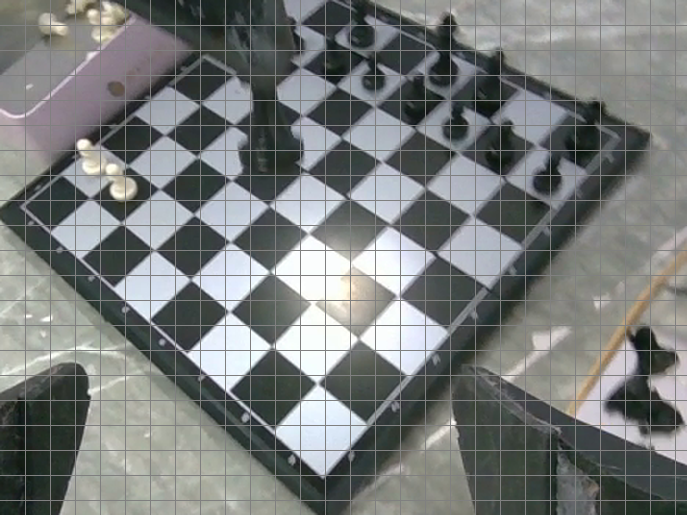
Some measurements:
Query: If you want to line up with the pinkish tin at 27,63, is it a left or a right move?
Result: left
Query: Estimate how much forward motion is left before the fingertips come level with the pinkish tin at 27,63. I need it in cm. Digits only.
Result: 37.2
